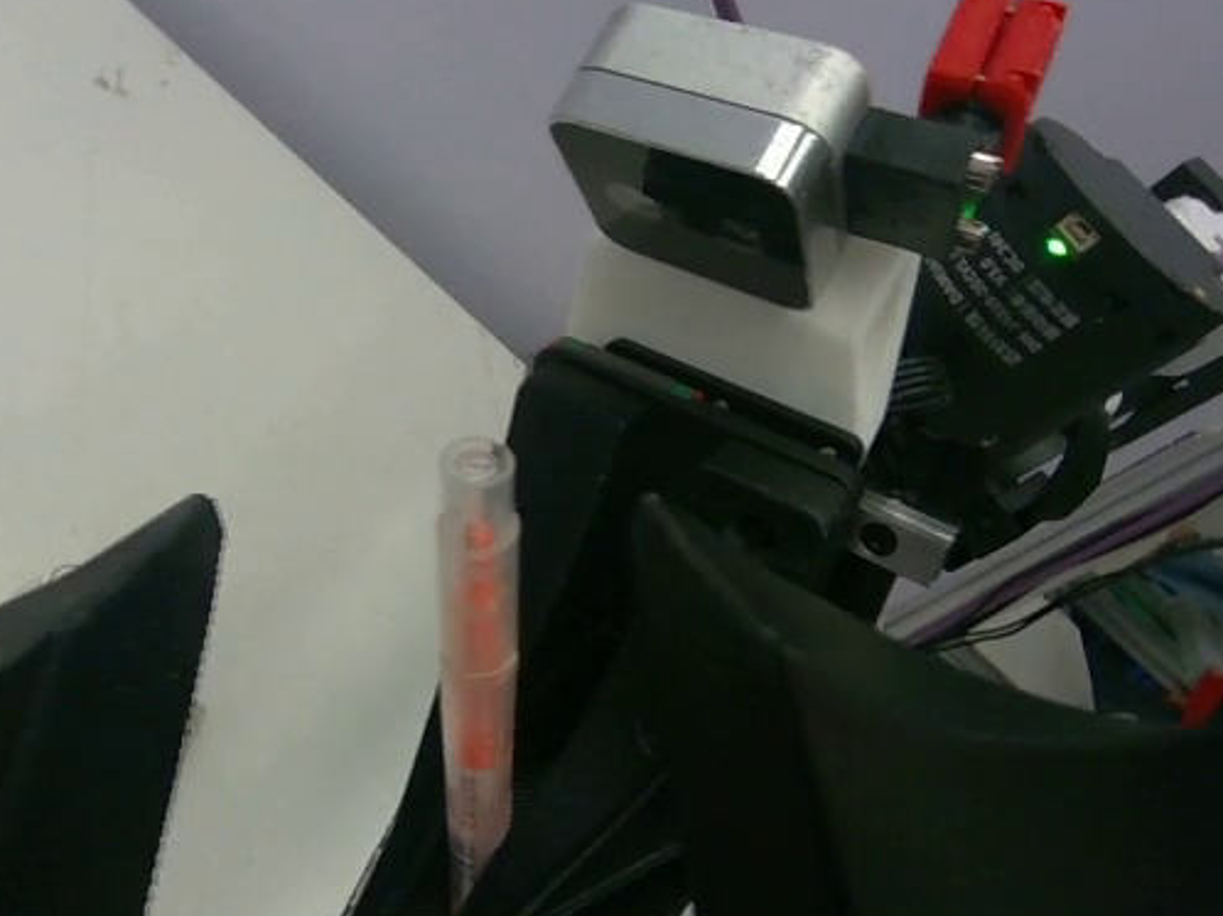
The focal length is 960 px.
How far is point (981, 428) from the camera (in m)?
0.205
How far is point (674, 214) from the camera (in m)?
0.148
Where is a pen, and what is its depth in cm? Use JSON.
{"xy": [467, 703], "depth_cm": 15.2}
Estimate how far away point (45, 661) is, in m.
0.096
